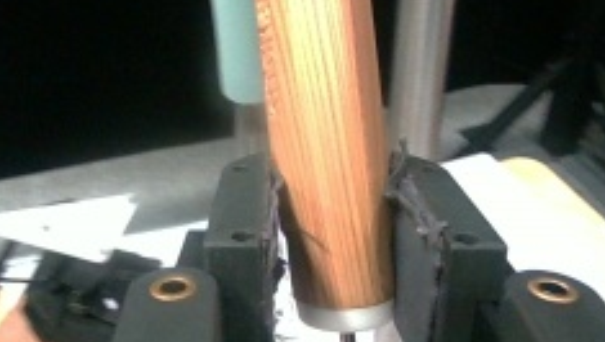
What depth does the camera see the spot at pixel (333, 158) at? about 9.6 cm
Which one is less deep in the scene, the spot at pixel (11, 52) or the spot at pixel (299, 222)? the spot at pixel (299, 222)
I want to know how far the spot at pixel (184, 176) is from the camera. about 140.0 cm
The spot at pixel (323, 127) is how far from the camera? about 9.6 cm
